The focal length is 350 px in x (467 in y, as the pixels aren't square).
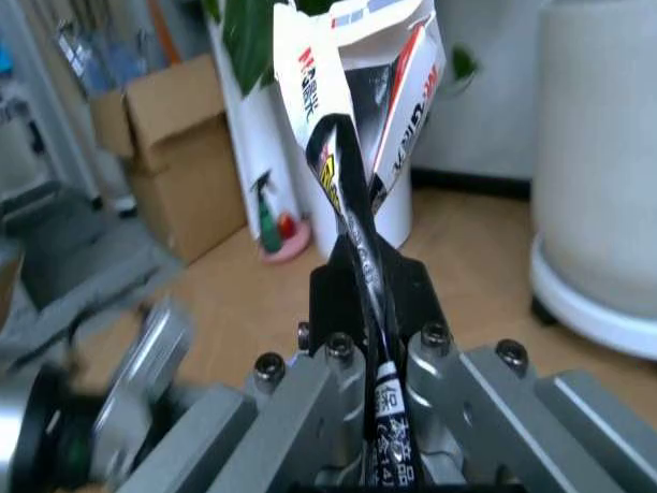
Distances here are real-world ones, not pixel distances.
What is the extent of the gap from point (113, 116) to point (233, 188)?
487 mm

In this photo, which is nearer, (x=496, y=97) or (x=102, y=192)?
(x=496, y=97)

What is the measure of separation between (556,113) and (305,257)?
0.846 meters

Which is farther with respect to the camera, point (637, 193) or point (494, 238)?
point (494, 238)

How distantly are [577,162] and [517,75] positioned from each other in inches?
23.75

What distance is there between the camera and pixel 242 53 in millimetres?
857

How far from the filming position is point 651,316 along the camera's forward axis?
607mm

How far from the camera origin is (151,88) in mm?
1232

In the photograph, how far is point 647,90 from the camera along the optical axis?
490 mm

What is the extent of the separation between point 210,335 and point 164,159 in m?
0.574

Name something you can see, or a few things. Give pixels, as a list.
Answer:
- printed crushed wrapper (353,87)

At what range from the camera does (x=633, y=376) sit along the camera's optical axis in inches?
25.93

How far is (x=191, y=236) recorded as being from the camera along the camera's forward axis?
1.426 metres

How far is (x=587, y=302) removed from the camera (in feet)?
2.188

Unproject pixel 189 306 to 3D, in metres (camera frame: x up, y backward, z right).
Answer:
(-0.161, -1.221, -0.495)

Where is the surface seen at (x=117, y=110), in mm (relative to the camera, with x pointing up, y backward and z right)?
(359, -1197, -741)

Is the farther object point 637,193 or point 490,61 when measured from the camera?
point 490,61

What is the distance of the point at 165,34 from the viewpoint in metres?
1.605
